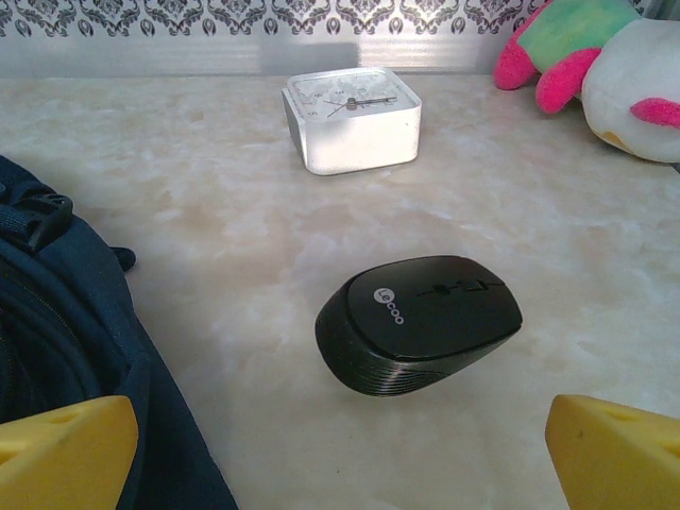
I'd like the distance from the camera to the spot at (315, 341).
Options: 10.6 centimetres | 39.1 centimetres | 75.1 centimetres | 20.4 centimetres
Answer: 20.4 centimetres
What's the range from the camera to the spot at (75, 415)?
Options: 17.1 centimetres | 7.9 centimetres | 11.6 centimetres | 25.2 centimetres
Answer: 7.9 centimetres
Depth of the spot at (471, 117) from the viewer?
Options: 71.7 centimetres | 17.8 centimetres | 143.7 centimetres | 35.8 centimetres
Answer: 35.8 centimetres
